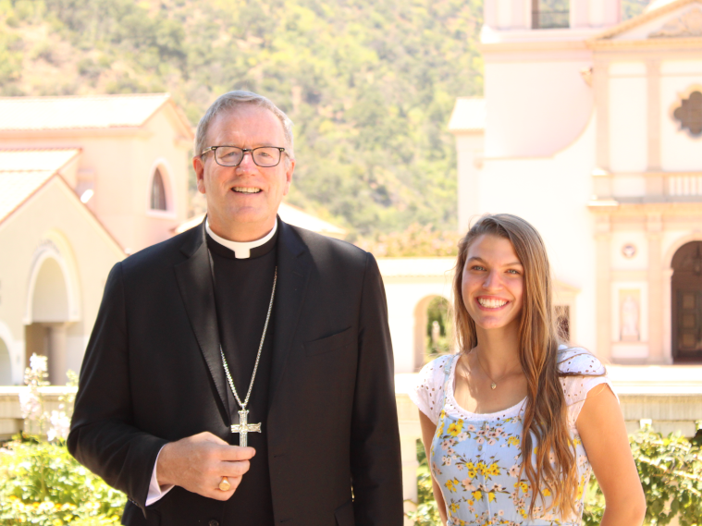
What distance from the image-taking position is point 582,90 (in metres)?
25.5

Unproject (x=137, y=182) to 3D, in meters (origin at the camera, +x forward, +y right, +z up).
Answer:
(26.20, -6.22, 2.34)

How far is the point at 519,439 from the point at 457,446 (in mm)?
195

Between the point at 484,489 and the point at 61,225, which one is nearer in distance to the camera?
the point at 484,489

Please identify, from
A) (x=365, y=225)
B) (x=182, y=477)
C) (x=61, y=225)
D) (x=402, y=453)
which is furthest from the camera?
(x=365, y=225)

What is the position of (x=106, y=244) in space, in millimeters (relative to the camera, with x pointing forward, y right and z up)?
(22144, -6004, 455)

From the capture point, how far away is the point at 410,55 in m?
73.5

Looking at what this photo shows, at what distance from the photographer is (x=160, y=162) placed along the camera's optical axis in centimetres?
2783

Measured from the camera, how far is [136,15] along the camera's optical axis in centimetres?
6586

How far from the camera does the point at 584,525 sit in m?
4.31

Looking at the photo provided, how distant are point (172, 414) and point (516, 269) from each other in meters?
1.14

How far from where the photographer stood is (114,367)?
8.80 ft

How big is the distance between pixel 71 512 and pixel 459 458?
2.59 m

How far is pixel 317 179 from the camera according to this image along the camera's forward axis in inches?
2121

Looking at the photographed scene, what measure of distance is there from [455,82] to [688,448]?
6672 cm

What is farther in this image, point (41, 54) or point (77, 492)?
point (41, 54)

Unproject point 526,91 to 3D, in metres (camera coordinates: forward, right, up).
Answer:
(25.68, 5.07, 4.94)

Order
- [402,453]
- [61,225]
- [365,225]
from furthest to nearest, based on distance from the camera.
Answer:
[365,225]
[61,225]
[402,453]

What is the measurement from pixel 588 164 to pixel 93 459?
877 inches

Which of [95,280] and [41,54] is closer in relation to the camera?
[95,280]

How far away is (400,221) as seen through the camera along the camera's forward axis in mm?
54254

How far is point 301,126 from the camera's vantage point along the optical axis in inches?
2429

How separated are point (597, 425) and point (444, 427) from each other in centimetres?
47
